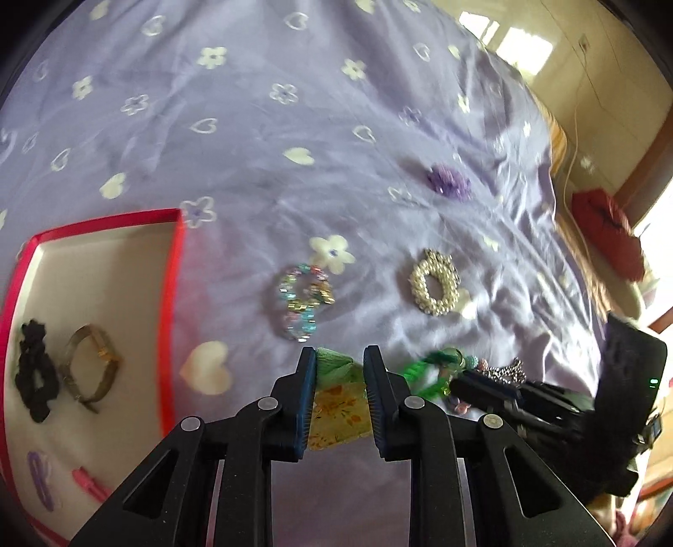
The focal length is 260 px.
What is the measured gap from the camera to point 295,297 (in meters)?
0.20

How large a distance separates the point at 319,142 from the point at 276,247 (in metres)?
0.20

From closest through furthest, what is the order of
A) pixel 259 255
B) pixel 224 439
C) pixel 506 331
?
pixel 224 439, pixel 259 255, pixel 506 331

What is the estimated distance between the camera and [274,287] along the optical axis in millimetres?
205

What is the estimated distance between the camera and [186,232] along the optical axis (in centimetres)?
20.9

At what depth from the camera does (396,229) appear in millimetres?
277

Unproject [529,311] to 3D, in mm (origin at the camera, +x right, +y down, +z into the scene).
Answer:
(271, 33, 300)

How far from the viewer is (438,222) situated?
0.31 meters

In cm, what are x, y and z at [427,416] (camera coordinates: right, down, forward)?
(2.7, 3.9, 7.0)

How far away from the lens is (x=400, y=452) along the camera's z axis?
6.4cm

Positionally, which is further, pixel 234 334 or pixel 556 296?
pixel 556 296

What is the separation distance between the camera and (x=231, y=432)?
63mm

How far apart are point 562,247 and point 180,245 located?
2.911ft

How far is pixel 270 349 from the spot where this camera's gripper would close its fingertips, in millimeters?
68

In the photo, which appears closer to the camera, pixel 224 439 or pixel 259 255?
pixel 224 439

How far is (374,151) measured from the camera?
0.36 m

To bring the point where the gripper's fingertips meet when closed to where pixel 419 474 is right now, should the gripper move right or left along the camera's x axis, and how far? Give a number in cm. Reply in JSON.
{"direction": "right", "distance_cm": 1.9}

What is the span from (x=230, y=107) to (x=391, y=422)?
416 millimetres

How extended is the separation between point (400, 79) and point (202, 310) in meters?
0.49

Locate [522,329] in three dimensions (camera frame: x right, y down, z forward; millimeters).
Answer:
(222, 50, 259)

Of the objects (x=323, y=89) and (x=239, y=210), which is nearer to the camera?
(x=239, y=210)

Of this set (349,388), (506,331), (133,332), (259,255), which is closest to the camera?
(349,388)

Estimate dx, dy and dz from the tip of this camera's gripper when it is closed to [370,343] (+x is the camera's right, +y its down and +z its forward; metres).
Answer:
(0.024, 0.008, 0.070)

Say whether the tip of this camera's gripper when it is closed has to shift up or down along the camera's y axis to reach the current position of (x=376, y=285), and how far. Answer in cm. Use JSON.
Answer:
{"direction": "up", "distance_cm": 3.7}

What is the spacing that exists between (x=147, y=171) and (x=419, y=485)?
0.36 m

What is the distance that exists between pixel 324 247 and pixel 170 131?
0.28m

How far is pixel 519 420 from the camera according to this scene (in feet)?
0.38
